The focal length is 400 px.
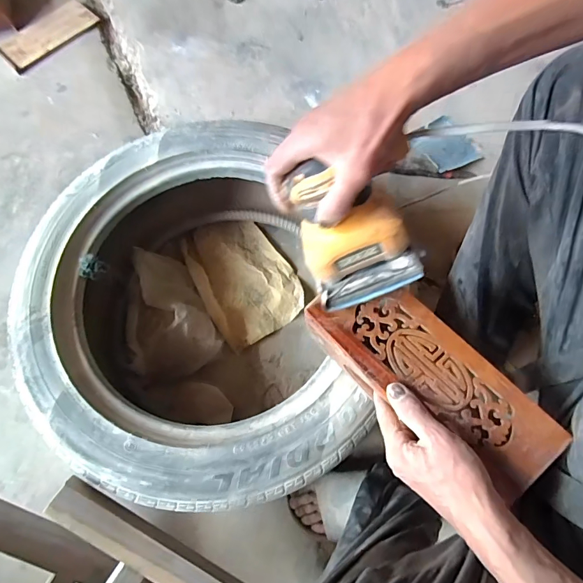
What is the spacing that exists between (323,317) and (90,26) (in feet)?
3.670

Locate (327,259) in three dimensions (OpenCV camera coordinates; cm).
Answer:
(3.4, -3.0, 38.2)

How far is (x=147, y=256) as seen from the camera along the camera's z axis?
2.477ft

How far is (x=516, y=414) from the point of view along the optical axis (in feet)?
1.203

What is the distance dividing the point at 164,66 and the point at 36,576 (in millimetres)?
1063

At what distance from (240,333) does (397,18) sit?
35.34 inches

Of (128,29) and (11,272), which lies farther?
(128,29)

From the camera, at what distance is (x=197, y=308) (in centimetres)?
72.7

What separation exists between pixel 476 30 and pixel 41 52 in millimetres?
1156

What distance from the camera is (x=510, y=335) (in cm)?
58.5

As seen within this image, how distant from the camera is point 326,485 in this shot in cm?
61.8

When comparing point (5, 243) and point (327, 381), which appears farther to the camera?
point (5, 243)

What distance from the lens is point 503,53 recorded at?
28.2cm

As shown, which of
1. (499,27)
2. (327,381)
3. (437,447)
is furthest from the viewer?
(327,381)

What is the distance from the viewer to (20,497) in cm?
67.9

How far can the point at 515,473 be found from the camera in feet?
1.151

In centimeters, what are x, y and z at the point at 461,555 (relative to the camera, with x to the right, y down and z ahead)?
(14.2, 22.1, 32.6)

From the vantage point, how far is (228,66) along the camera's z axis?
1.018m

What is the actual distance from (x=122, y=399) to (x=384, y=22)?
1.065 meters

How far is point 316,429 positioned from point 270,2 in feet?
3.582

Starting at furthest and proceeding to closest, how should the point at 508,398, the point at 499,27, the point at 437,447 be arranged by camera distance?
the point at 508,398, the point at 437,447, the point at 499,27

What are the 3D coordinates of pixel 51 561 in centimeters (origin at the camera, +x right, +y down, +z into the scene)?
(-33.3, 37.6, 53.8)

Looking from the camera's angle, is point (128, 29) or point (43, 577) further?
point (128, 29)
